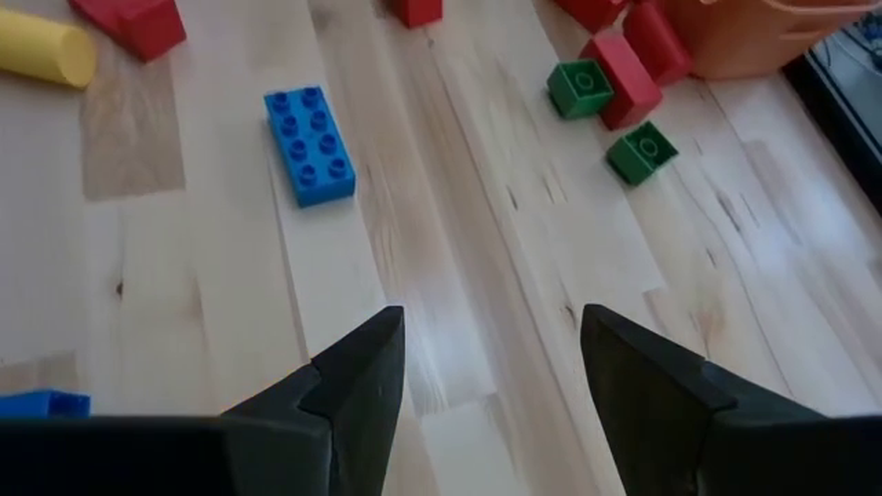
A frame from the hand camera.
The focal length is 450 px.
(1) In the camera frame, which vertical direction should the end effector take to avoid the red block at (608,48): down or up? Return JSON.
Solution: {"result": "down"}
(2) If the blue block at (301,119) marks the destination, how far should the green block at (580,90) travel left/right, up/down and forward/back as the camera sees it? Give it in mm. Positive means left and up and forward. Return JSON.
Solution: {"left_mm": 172, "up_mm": -37, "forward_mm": -59}
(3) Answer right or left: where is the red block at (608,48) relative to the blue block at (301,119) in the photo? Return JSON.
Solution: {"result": "right"}
